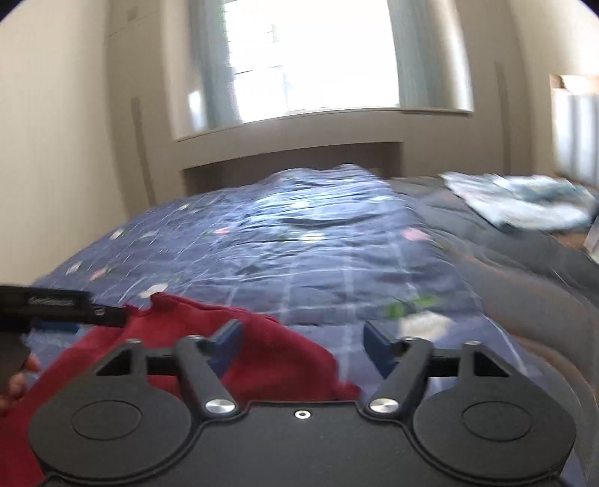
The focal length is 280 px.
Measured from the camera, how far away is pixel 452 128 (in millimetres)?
1355

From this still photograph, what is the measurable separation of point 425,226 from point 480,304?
0.696 feet

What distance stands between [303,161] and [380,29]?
1.318m

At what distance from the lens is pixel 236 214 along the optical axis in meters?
0.732

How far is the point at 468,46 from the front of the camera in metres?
1.105

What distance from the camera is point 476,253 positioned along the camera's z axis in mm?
407

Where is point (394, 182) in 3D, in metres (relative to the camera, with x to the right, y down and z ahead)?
(0.330, -0.272, 0.956)

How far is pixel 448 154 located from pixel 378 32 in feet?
3.838

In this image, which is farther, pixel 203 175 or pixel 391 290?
pixel 203 175

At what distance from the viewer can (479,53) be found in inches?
43.64

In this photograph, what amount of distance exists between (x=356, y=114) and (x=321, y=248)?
129.5 centimetres

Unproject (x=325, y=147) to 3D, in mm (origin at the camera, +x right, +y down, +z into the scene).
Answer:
(134, -662, 1592)

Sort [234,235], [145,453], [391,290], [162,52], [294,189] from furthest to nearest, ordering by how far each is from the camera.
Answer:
1. [162,52]
2. [294,189]
3. [234,235]
4. [391,290]
5. [145,453]

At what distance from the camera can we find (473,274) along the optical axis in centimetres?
34.8

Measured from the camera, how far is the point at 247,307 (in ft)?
0.955

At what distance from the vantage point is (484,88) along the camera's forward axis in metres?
1.206

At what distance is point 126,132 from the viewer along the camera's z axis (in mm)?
1501

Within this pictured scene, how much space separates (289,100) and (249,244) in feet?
6.291

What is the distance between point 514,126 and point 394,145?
88.1 centimetres

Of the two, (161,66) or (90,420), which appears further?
(161,66)

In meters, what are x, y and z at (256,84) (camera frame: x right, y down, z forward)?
(-0.376, -1.390, 1.919)

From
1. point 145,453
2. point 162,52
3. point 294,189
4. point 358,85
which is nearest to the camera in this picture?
point 145,453

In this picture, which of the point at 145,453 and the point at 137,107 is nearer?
the point at 145,453
